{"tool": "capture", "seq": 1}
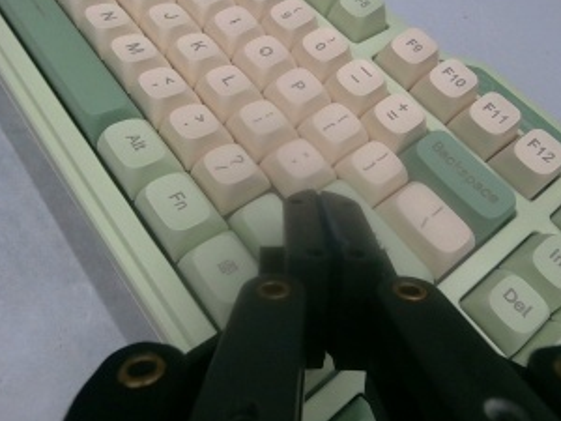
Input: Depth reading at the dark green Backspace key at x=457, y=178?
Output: That's 123 mm.
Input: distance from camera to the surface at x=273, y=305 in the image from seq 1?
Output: The surface at x=273, y=305 in the image from seq 1 sits about 69 mm away.
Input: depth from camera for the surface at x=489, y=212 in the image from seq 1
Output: I'd say 118 mm.
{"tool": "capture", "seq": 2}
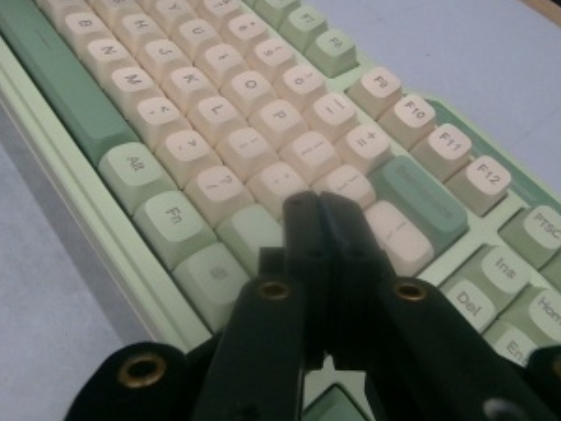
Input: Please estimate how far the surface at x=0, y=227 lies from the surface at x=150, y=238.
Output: Looks like 60 mm.
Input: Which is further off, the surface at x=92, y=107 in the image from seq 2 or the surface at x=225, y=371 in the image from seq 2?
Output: The surface at x=92, y=107 in the image from seq 2, I'd say.
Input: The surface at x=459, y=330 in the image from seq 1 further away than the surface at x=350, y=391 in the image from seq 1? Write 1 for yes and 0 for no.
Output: 0
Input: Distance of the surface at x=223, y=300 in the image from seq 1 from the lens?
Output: The surface at x=223, y=300 in the image from seq 1 sits about 99 mm away.
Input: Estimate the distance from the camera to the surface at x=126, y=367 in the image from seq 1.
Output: The camera is 60 mm from the surface at x=126, y=367 in the image from seq 1.
